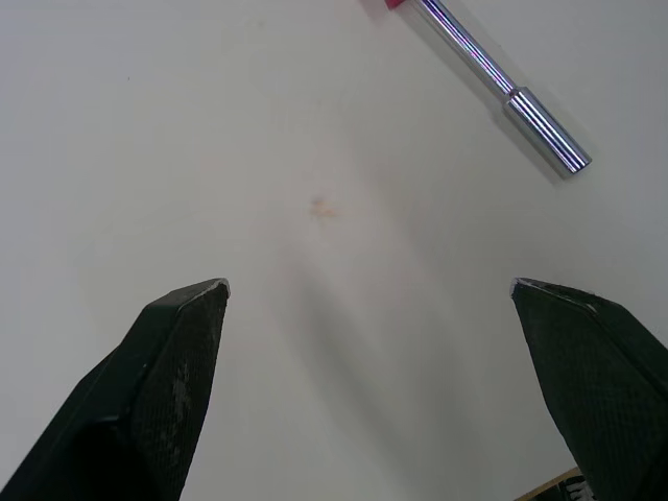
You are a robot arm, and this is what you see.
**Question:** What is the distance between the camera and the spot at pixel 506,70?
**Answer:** 0.150 m

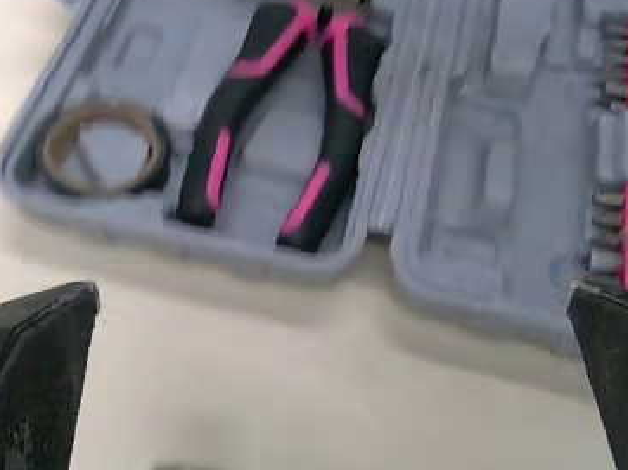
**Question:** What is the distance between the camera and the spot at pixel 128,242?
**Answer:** 0.217 m

